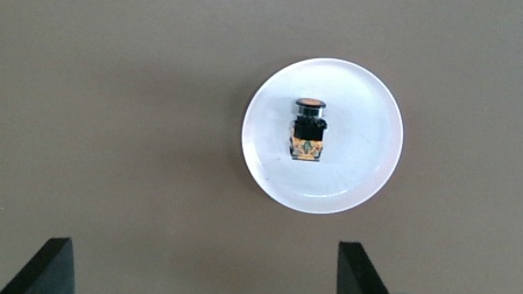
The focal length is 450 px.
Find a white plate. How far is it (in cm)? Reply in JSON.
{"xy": [361, 149], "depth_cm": 53.3}
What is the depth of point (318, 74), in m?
0.519
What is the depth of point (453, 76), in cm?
52.2
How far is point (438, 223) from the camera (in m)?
0.550
